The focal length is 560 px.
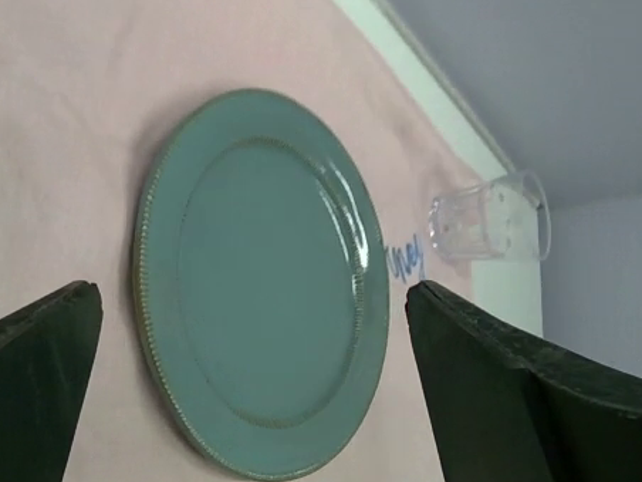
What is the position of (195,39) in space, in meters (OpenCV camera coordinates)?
(-0.070, -0.112, 0.301)

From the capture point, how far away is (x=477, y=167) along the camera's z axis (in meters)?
0.675

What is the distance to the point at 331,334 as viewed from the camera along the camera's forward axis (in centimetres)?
36.2

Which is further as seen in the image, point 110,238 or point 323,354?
point 323,354

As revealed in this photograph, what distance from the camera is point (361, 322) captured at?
388 millimetres

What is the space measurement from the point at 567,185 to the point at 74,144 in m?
0.790

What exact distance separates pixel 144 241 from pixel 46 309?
0.416 ft

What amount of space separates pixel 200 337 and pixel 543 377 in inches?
8.19

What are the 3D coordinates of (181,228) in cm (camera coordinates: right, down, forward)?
(-6.8, -0.6, 26.6)

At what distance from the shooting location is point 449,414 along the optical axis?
124 millimetres

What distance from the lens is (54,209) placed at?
0.221 metres

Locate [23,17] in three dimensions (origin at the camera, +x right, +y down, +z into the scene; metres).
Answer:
(-0.124, -0.093, 0.221)

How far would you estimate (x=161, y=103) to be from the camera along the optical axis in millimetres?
276

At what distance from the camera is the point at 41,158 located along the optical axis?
0.720 feet

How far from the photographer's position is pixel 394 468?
41.7 centimetres

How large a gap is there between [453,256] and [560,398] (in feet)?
1.561

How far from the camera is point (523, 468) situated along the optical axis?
3.48 inches

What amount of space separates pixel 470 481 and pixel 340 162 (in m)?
0.289

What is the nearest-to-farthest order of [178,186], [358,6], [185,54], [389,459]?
[178,186], [185,54], [389,459], [358,6]

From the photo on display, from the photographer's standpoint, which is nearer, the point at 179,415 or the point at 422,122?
the point at 179,415

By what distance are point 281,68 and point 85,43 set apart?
0.146 meters

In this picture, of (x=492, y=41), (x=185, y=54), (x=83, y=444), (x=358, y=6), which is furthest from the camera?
(x=492, y=41)

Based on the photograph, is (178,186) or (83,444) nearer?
(83,444)
